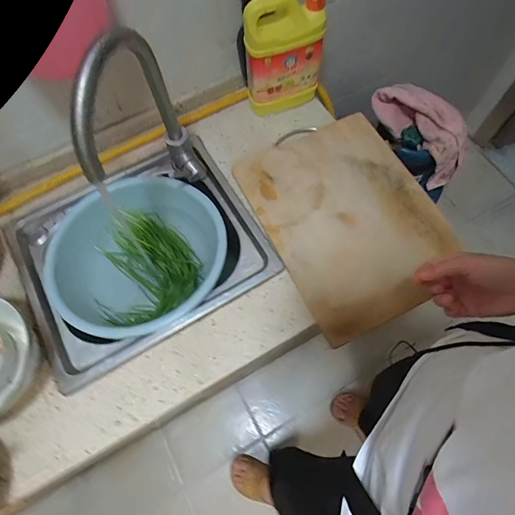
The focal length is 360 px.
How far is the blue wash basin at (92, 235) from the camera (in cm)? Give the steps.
Opposite edges: (44, 257), (227, 257)
Real span: about 36.4 cm
Apparent span = 227 - 44 = 183 px
Distance = focal length * real span / apparent span = 360 * 36.4 / 183 = 71.6 cm
